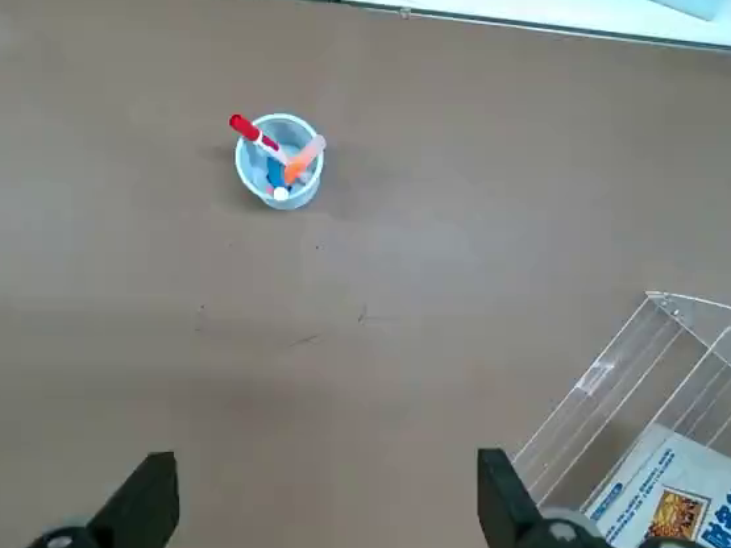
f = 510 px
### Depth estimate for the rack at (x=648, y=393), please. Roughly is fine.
About 64 centimeters

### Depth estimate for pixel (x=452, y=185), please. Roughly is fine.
About 63 centimeters

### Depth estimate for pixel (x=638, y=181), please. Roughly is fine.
About 65 centimeters

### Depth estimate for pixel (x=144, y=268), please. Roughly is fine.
About 61 centimeters

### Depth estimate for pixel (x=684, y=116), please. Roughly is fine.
About 65 centimeters

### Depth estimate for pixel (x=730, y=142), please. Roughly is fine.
About 65 centimeters

